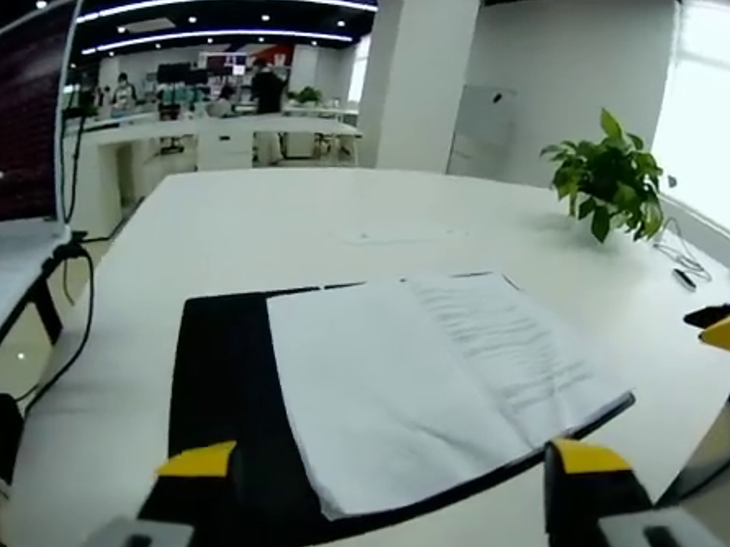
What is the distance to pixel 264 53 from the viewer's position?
19.767 feet

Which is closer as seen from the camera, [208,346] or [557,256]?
[208,346]

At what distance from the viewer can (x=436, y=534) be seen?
190 millimetres

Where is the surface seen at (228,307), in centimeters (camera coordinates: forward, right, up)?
(40.7, -17.2, -4.0)

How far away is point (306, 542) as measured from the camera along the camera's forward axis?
0.589 ft

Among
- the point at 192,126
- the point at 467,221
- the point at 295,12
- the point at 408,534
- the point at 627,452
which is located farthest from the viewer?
the point at 295,12

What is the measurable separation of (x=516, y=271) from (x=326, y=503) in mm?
513

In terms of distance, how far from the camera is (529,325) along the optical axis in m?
0.415

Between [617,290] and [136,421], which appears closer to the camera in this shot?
[136,421]

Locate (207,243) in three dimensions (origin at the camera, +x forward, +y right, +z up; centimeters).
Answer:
(55.8, -27.8, 5.5)

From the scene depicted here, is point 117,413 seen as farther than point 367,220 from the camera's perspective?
No

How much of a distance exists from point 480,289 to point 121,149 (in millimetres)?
3282

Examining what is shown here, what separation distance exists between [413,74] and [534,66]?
1326 mm

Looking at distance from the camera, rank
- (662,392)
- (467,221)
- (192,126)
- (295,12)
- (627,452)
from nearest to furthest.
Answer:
1. (627,452)
2. (662,392)
3. (467,221)
4. (192,126)
5. (295,12)

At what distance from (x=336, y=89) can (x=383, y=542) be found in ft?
27.382

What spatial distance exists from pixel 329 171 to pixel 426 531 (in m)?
1.053

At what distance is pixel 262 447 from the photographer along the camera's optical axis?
0.246m

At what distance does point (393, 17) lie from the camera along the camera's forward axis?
2.387 metres

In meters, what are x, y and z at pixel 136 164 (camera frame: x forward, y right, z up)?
(2.652, -2.204, 1.053)

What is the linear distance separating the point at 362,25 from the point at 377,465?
7488mm

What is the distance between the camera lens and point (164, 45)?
5086 millimetres

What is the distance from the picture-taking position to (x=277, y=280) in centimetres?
47.2

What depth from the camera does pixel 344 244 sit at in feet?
1.963
